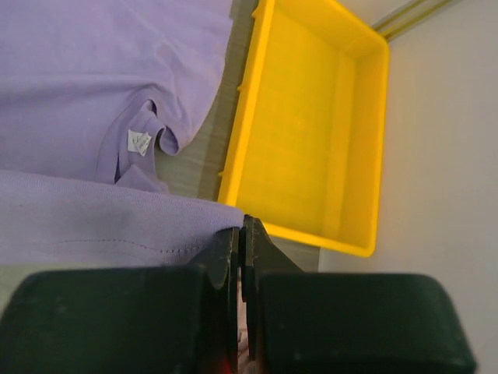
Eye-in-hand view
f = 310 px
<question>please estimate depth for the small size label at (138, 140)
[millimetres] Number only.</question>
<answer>337</answer>
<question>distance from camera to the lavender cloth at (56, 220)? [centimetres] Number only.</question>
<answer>12.5</answer>
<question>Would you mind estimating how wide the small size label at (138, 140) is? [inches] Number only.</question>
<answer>0.8</answer>
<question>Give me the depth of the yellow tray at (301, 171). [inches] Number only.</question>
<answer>18.3</answer>
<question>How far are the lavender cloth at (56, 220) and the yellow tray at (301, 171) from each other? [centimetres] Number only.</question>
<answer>37.7</answer>
